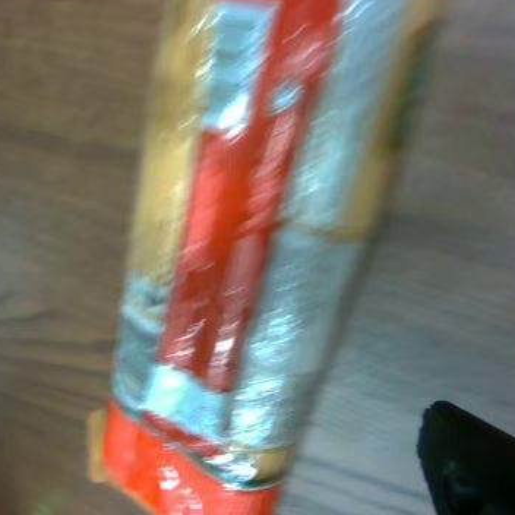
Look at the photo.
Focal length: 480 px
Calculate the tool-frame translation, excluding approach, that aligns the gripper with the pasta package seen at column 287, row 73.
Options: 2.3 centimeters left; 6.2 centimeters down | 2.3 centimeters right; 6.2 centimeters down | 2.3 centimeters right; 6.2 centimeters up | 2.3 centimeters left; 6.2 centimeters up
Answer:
2.3 centimeters right; 6.2 centimeters up
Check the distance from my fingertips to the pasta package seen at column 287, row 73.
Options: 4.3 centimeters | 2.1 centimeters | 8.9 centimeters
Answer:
8.9 centimeters
